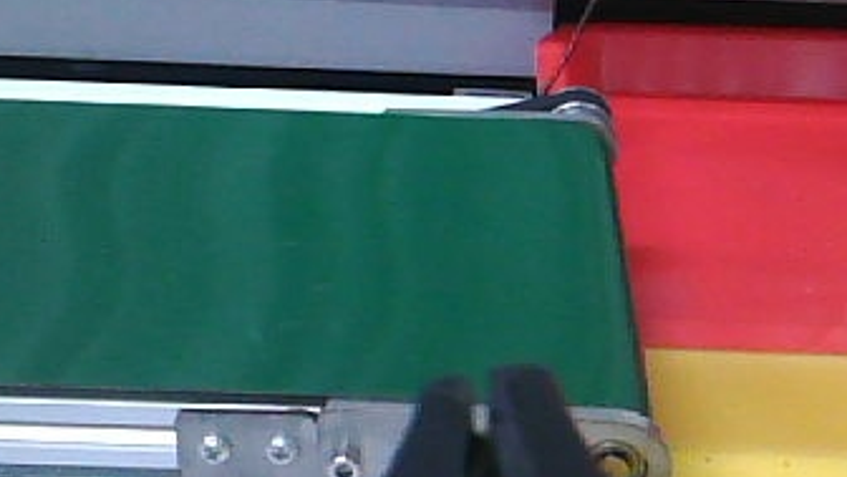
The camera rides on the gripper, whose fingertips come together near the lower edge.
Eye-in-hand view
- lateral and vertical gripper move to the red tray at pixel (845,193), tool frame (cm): right 15.0, down 13.7
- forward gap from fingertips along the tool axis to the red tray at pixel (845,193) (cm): 38.5
